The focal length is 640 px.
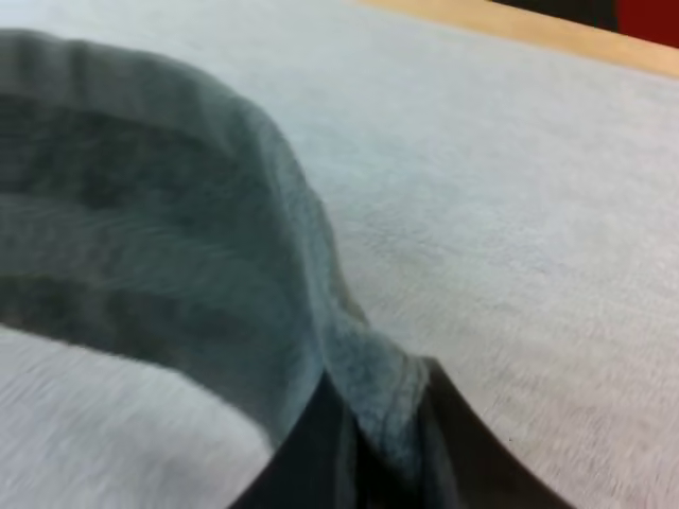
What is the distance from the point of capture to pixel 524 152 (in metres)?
0.477

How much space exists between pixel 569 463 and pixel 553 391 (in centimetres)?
4.3

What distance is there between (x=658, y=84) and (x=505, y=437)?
0.967ft

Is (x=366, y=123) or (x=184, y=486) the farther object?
(x=366, y=123)

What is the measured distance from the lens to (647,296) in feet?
1.396

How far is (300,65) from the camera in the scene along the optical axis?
529 millimetres

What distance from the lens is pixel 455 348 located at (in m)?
0.420

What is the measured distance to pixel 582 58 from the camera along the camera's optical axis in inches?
19.96

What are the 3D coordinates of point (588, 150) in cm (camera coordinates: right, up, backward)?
(17.6, 8.3, -47.4)

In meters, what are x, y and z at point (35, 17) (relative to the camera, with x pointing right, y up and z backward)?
(-0.277, 0.220, -0.577)

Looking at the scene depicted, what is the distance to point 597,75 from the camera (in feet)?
1.638

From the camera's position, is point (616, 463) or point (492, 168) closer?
point (616, 463)

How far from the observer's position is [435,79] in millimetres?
511

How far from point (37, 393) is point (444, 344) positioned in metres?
0.268

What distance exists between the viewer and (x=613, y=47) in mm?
511

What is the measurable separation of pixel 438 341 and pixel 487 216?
0.327ft

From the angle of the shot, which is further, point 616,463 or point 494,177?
point 494,177

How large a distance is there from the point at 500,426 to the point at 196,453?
18.8cm

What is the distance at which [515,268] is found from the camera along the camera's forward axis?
440 millimetres

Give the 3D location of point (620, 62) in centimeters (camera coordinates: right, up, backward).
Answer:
(21.1, 15.7, -50.3)

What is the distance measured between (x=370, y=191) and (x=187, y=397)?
0.632ft
